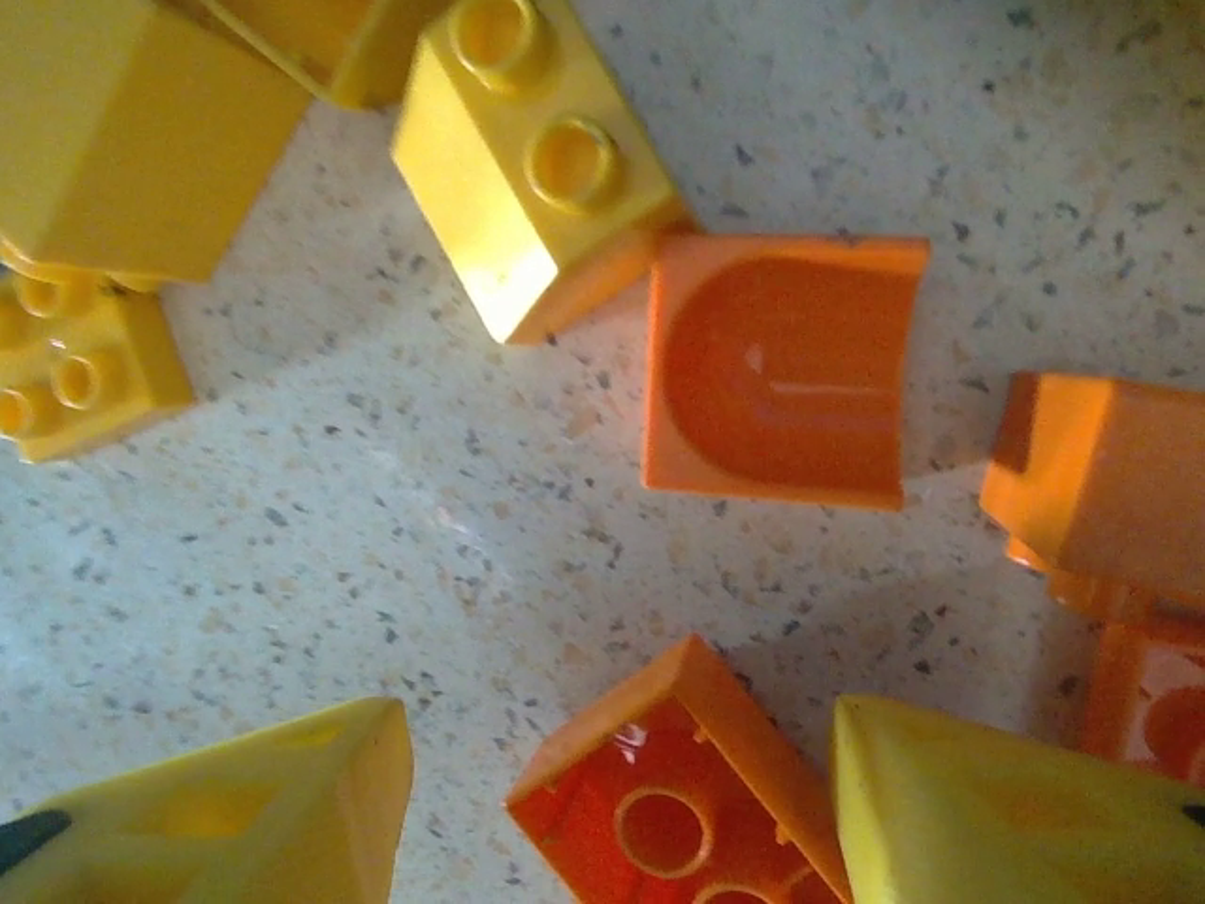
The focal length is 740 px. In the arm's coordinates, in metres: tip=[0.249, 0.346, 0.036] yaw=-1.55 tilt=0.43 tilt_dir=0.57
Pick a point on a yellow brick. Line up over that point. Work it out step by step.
Yellow brick: at (535, 172)
Where the gripper would land: (622, 720)
Gap right in the image ≈ -0.006 m
Gap up in the image ≈ 0.066 m
Image right, in the arm's axes = (cos(yaw), sin(yaw)) = (cos(-1.55), sin(-1.55)) = (0.021, -1.000)
Image up, in the arm's axes = (-sin(yaw), cos(yaw)) = (1.000, 0.021)
Move = gap right × image right + gap up × image up = -0.006 × (0.021, -1.000) + 0.066 × (1.000, 0.021) = (0.066, 0.007) m
Target = tip + move = (0.249, 0.346) + (0.066, 0.007) = (0.315, 0.353) m
Length of the move = √(0.066² + 0.007²) = 0.066 m
Lined up already (within 0.02 m)? 0.066 ≥ 0.02, so no
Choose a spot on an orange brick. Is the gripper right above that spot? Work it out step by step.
Orange brick: at (678, 801)
Where the gripper would land: (622, 720)
Gap right in the image ≈ 0.007 m
Gap up in the image ≈ -0.012 m
Image right, in the arm's axes = (cos(yaw), sin(yaw)) = (cos(-1.55), sin(-1.55)) = (0.021, -1.000)
Image up, in the arm's axes = (-sin(yaw), cos(yaw)) = (1.000, 0.021)
Move = gap right × image right + gap up × image up = 0.007 × (0.021, -1.000) + (-0.012) × (1.000, 0.021) = (-0.012, -0.007) m
Target = tip + move = (0.249, 0.346) + (-0.012, -0.007) = (0.237, 0.339) m
Length of the move = √((-0.012)² + (-0.007)²) = 0.014 m
Lined up (within 0.02 m)? 0.014 < 0.02, so yes
